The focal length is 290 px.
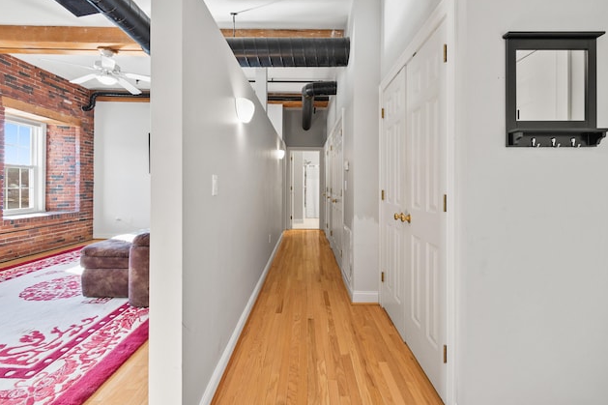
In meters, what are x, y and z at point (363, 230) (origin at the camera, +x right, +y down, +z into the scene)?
(0.64, 0.30, 3.02)

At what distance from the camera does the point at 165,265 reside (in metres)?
1.24

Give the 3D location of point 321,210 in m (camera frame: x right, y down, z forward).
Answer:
(0.50, 0.22, 8.08)

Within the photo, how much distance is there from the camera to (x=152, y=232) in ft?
4.08

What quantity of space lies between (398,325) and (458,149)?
1.60 m

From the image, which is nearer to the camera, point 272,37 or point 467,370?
point 467,370

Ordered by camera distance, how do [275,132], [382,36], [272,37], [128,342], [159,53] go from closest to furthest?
1. [159,53]
2. [128,342]
3. [382,36]
4. [272,37]
5. [275,132]

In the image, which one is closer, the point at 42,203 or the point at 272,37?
the point at 272,37

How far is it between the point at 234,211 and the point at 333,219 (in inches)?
134

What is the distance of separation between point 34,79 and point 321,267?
19.8 ft

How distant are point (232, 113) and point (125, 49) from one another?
3.26 m

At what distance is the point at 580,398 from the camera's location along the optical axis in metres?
1.33

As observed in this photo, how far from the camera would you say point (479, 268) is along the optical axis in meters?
1.34

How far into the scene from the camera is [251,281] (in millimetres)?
2893

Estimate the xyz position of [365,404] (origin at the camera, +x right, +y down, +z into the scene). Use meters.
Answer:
(0.34, 1.11, 1.58)

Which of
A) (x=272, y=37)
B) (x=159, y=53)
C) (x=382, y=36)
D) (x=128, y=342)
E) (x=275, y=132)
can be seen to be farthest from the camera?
(x=275, y=132)

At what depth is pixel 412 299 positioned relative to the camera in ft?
6.83

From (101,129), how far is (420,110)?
7024 millimetres

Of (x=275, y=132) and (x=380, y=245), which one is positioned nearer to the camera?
(x=380, y=245)

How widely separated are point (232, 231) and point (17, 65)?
5.63 meters

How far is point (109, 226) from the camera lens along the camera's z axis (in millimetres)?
6427

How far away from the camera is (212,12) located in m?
3.59

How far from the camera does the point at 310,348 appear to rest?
2121 millimetres
